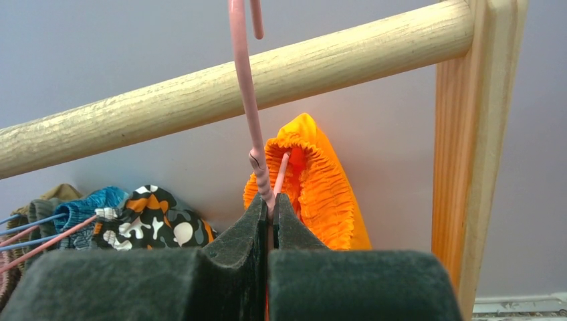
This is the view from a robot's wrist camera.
**Next: pixel (200, 208) or pixel (273, 43), which is closer to the camera?**
Pixel (273, 43).

**Camera-to-pixel (118, 33) range, in cm? No need to be exact. Spell it out.**
Thirty centimetres.

**Does pixel (414, 160) appear deeper in the image than pixel (319, 65)?**
Yes.

**I need the actual distance from pixel (319, 65) to pixel (200, 208), not the on-screen one. In cm, please. No need to be exact. Spell it out.**
Thirty-seven centimetres.

**Compute the depth of pixel (56, 187) in camera coordinates. In cm, please. No need to be exact. Spell it out.**
Forty-two centimetres.

